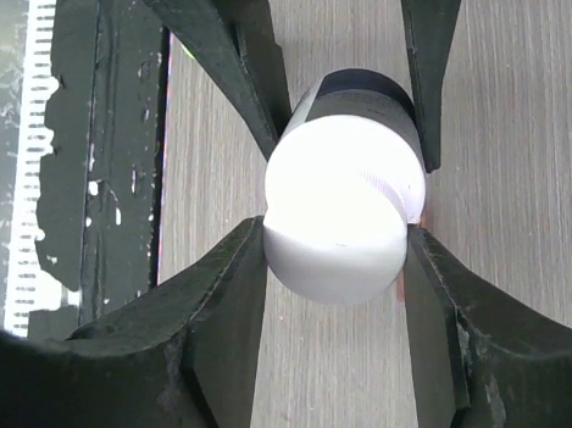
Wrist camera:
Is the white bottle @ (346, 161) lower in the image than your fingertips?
No.
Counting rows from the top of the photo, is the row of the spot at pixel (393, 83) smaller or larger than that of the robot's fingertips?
The row number is smaller for the spot at pixel (393, 83).
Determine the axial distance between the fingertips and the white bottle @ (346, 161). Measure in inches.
That'd be 0.5in.
